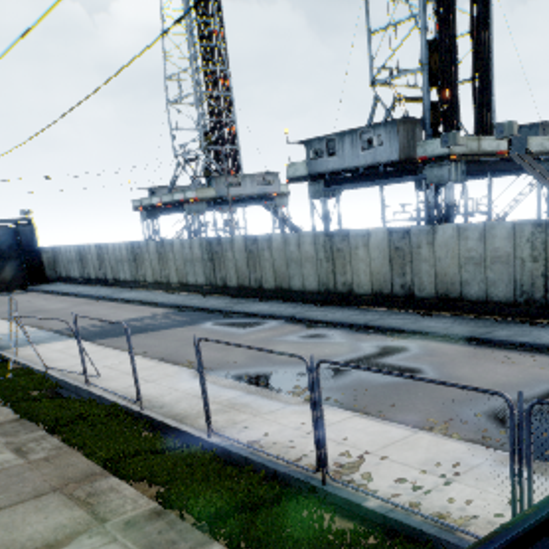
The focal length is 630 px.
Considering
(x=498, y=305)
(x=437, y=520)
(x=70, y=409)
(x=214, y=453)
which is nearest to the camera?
(x=437, y=520)

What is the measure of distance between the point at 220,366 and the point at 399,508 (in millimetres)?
12312

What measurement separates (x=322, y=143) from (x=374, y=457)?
2588 centimetres

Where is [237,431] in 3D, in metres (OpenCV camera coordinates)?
(-0.77, 3.39, 13.23)

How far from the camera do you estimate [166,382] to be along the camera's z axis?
18392mm

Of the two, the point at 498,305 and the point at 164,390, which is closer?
the point at 164,390

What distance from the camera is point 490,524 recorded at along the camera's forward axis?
799cm

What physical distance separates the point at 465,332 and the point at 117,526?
14346mm

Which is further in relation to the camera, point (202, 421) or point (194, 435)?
point (202, 421)

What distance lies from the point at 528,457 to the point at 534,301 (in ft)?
52.2

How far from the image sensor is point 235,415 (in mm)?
14375

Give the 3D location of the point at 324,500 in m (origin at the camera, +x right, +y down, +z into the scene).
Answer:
(0.79, 3.58, 9.48)

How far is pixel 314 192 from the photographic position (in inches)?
1496

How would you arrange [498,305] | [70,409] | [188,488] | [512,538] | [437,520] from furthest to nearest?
[498,305]
[70,409]
[188,488]
[437,520]
[512,538]

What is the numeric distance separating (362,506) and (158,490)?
3.75 meters

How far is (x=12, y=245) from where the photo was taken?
200ft

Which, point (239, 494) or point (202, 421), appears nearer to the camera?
point (239, 494)

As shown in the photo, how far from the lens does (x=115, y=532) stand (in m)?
9.25

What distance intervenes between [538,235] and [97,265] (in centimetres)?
4029

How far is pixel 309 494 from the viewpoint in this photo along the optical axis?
975 centimetres

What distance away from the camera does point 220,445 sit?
12507 millimetres

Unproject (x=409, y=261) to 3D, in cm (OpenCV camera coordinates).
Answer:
(557, -39, 2589)

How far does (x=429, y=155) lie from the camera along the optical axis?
30.6m
